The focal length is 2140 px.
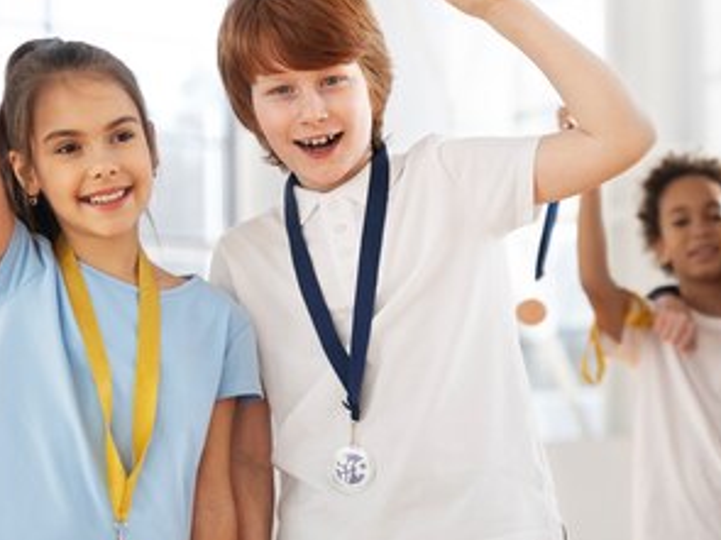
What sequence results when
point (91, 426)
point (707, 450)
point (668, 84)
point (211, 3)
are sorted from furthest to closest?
point (211, 3) > point (668, 84) > point (707, 450) > point (91, 426)

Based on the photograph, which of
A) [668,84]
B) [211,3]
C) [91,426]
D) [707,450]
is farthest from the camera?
[211,3]

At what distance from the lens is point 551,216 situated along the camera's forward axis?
111 inches

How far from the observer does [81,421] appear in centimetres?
226

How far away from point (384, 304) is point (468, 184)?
0.16 meters

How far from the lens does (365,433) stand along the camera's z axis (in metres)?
2.26

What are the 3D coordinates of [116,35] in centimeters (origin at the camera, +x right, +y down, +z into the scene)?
(-164, -157, 1448)

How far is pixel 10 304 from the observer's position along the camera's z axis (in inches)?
90.5

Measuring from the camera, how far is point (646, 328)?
3.69m

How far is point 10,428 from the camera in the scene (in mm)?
2238

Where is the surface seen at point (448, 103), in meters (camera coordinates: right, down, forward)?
(0.54, -1.03, 13.22)

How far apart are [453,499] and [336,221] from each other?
334mm

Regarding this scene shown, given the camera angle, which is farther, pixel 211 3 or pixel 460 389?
pixel 211 3

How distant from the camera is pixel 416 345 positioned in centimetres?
228

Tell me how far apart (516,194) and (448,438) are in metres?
0.27

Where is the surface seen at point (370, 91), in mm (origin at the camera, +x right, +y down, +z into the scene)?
(11, -196, 2360)

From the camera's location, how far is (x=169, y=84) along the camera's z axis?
1460 cm

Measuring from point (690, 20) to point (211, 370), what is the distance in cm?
965

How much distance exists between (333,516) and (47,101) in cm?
55

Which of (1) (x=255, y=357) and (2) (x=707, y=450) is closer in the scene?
(1) (x=255, y=357)

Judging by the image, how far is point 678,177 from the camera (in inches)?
147

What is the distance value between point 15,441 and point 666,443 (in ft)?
5.43
